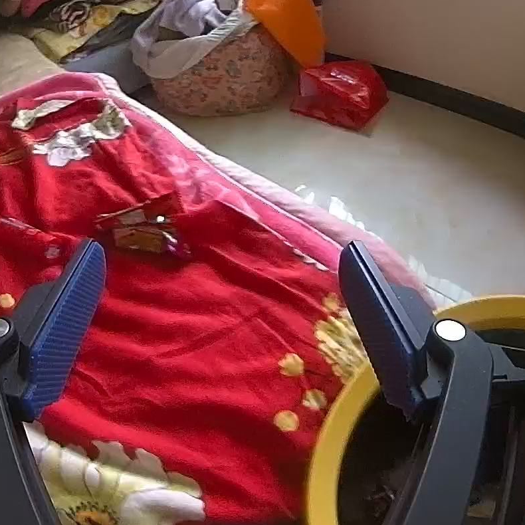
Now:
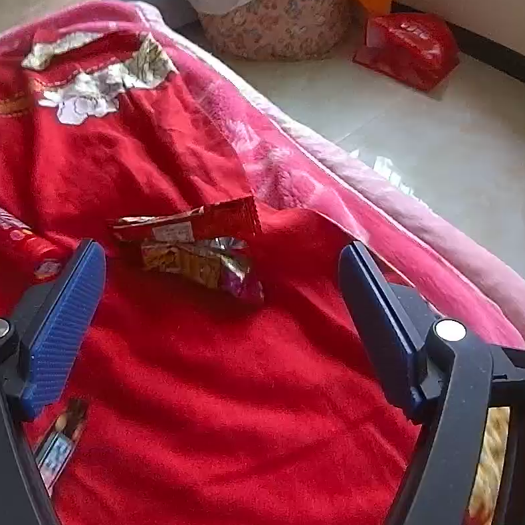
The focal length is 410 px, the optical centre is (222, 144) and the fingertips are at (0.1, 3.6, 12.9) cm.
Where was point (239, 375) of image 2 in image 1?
[177, 296]
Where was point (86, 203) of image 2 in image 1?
[75, 212]
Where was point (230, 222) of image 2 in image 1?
[164, 207]
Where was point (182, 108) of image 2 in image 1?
[135, 150]
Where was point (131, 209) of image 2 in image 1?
[105, 210]
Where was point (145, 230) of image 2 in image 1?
[114, 218]
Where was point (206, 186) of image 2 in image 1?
[152, 193]
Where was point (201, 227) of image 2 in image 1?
[148, 212]
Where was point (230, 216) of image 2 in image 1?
[163, 204]
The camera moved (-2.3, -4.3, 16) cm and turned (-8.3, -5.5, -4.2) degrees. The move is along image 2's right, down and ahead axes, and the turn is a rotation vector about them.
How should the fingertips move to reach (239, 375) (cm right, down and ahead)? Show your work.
Same point in image 1: (177, 296)
Lens distortion: too large to triangulate
Depth by eye ≈ 19.1 cm
Right of the camera ≈ 0.9 cm
Down from the camera ≈ 12.2 cm
From the fingertips = (right, down, depth) - fingertips = (0.9, 12.2, 19.1) - (0.1, 3.6, 12.9) = (0.8, 8.6, 6.2) cm
If I closed now, would that point be between the fingertips? no
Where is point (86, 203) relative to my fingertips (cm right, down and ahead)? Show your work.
Same point in image 1: (75, 212)
Lens distortion: small
Without the rotation = (75, 212) rotated by (8.3, 5.5, 4.2) degrees = (117, 142)
Shift in y = 142 - 203 = -61 px
Pixels from centre = 142 - 144 = -2 px
Depth = (focal length × move down - pixels from centre × move ahead) / shift = (410 × (-4.3) - (-2) × 16) / (-61) = (-1763 - (-32)) / (-61) = -1731 / (-61) = 28.4 cm
Right of the camera ≈ -9.9 cm
Down from the camera ≈ 4.3 cm
From the fingertips = (right, down, depth) - fingertips = (-9.9, 4.3, 28.4) - (0.1, 3.6, 12.9) = (-10.0, 0.7, 15.5) cm
If I closed now, would that point be between the fingertips? no
